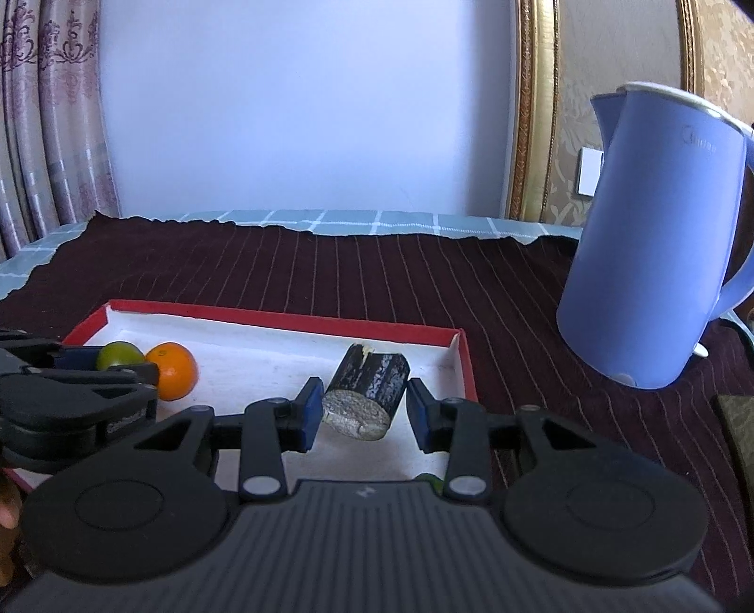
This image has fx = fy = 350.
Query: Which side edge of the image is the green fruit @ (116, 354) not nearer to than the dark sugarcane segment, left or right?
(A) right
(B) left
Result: (A)
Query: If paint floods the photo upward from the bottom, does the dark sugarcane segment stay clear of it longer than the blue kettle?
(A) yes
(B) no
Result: (B)
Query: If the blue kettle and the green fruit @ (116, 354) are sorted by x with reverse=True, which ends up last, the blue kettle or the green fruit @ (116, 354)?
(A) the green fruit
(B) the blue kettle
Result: (A)
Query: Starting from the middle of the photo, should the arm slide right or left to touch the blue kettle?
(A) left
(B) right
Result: (B)
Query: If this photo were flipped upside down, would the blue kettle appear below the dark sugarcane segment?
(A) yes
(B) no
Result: (A)
